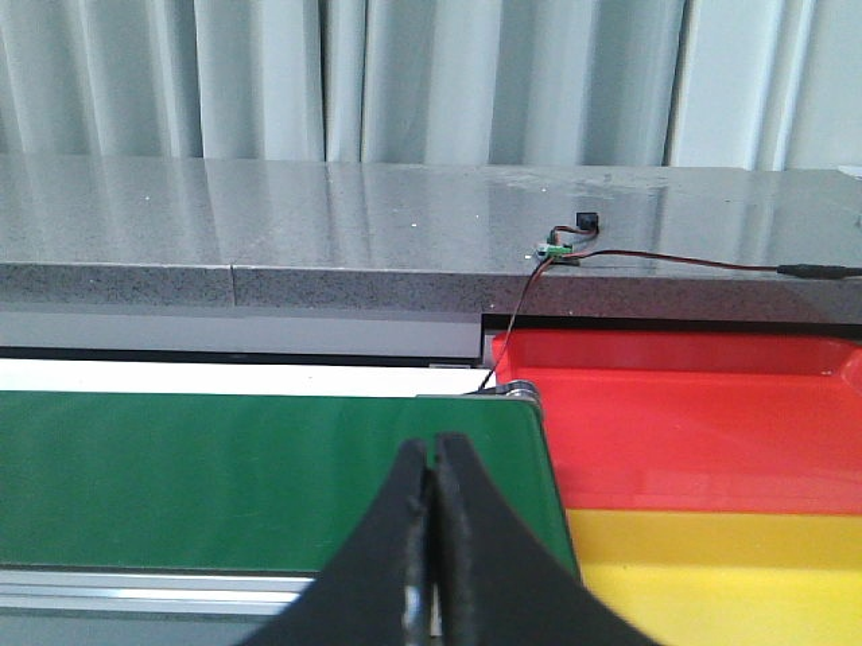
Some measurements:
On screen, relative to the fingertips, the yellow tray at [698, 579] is lower.
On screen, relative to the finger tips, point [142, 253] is higher.
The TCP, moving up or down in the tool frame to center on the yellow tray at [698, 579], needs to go 0.20 metres down.
